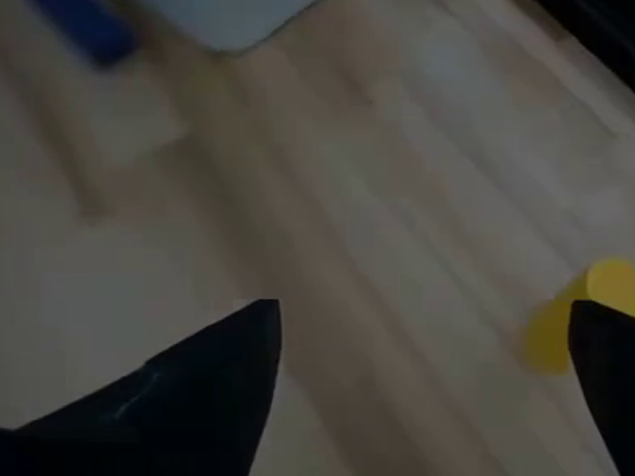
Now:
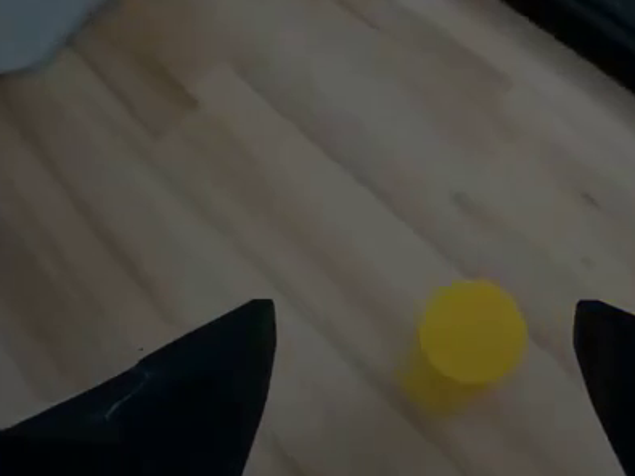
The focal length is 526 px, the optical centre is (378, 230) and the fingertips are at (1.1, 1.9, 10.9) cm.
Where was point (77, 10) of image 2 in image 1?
[287, 11]
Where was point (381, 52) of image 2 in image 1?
[517, 93]
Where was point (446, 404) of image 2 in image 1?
[560, 366]
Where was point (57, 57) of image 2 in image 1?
[262, 44]
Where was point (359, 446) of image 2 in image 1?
[493, 390]
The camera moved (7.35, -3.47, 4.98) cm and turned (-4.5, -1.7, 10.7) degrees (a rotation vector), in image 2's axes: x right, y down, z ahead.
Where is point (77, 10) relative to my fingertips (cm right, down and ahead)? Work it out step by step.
Match in image 1: (287, 11)
Lens distortion: small
Corrected for the turn = (287, 11) rotated by (4.5, 1.7, -10.7) degrees = (256, -17)
Disparity in x = 256 − 77 = 179 px
Pixels from centre = 256 − 378 = -122 px
Depth = (focal length × move right − pixels from centre × move ahead) / disparity = (526 × 7.35 − (-122) × 4.98) / 179 = (3866.1 − (-607.56)) / 179 = 4473.66 / 179 = 25.0 cm
Right of the camera ≈ -14.5 cm
Down from the camera ≈ -10.6 cm
From the fingertips = (right, down, depth) − fingertips = (-14.5, -10.6, 25.0) − (1.1, 1.9, 10.9) = (-15.6, -12.5, 14.1) cm
Between the fingers? no
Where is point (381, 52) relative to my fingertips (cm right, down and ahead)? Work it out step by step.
Match in image 1: (517, 93)
Lens distortion: small
Corrected for the turn = (517, 93) rotated by (4.5, 1.7, -10.7) degrees = (505, 21)
Disparity in x = 505 − 381 = 124 px
Pixels from centre = 505 − 378 = 127 px
Depth = (focal length × move right − pixels from centre × move ahead) / disparity = (526 × 7.35 − 127 × 4.98) / 124 = (3866.1 − 632.46) / 124 = 3233.64 / 124 = 26.1 cm
Right of the camera = (x − centre x) × depth / focal length = (381 − 378) × 26.1 / 526 = 0.1 cm
Down from the camera = (y − centre y) × depth / focal length = (52 − 230) × 26.1 / 526 = -8.8 cm
From the fingertips = (right, down, depth) − fingertips = (0.1, -8.8, 26.1) − (1.1, 1.9, 10.9) = (-1.0, -10.7, 15.2) cm
Between the fingers? no
